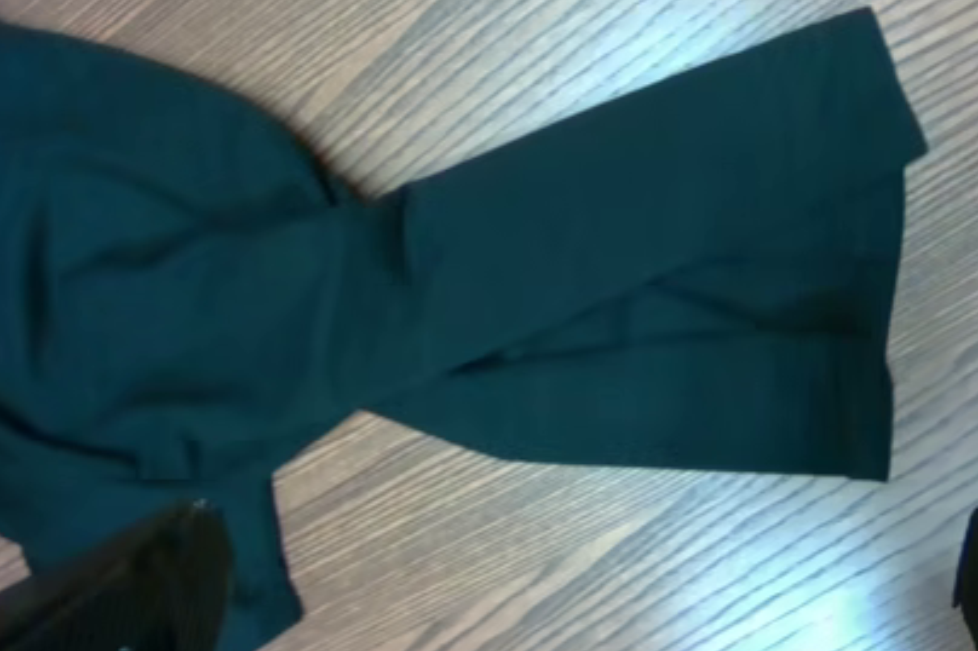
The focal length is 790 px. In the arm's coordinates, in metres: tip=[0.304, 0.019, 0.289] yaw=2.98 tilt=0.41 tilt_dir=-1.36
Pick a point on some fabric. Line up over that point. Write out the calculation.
Fabric: at (603, 301)
Going straight down, the gripper lands at: (691, 296)
Offset right in the picture ≈ -0.044 m
Offset up in the picture ≈ -0.003 m
Picture right, in the arm's axes = (cos(yaw), sin(yaw)) = (cos(2.98), sin(2.98)) = (-0.987, 0.161)
Picture up, in the arm's axes = (-sin(yaw), cos(yaw)) = (-0.161, -0.987)
Move = offset right × picture right + offset up × picture up = -0.044 × (-0.987, 0.161) + (-0.003) × (-0.161, -0.987) = (0.044, -0.004) m
Goal = tip + move = (0.304, 0.019) + (0.044, -0.004) = (0.348, 0.015) m
Length of the move = √(0.044² + (-0.004)²) = 0.044 m
Lined up to begin with (within 0.02 m)? 0.044 ≥ 0.02, so no
